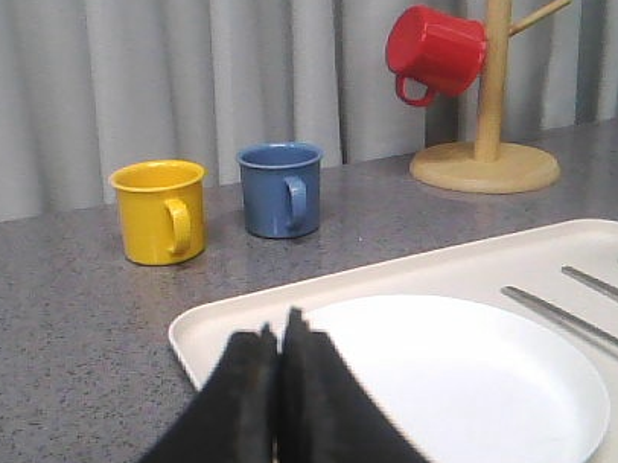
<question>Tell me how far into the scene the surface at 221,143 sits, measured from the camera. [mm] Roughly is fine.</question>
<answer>The camera sees the surface at 221,143 at a depth of 782mm.</answer>
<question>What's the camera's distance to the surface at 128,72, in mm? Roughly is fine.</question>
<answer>The surface at 128,72 has a depth from the camera of 716mm.</answer>
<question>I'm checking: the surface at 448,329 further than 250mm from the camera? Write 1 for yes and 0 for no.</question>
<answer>1</answer>
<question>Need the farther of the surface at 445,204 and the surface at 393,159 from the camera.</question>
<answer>Looking at the surface at 445,204 and the surface at 393,159, the one further back is the surface at 393,159.</answer>
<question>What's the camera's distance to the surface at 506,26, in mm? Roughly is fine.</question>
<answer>The picture puts the surface at 506,26 at a depth of 736mm.</answer>
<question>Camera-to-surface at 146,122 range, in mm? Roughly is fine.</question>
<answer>The surface at 146,122 sits 744mm from the camera.</answer>
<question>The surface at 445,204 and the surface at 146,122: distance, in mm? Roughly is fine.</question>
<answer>As the crow flies, the surface at 445,204 to the surface at 146,122 is 306mm.</answer>
